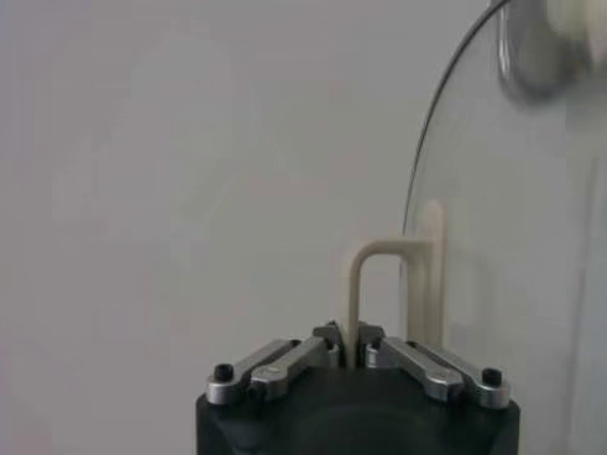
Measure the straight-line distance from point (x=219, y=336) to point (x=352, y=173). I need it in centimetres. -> 29.9
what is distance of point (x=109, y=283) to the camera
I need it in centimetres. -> 60.2
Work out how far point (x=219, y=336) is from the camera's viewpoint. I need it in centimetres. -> 58.6
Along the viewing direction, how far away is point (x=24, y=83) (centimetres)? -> 61.0
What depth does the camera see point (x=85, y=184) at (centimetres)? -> 60.6
